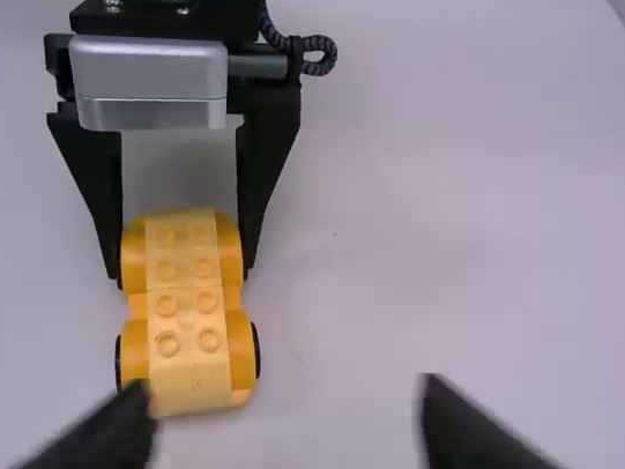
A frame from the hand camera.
Input: State the lateral offset of the rounded yellow plastic studded block seen at (187, 341) with respect to the gripper tips. Round it.
Output: Left by 0.04m
Input: Tell me the along-axis distance from the gripper's tips to the rounded yellow plastic studded block seen at (187, 341). Round it.
Output: Approx. 0.08m
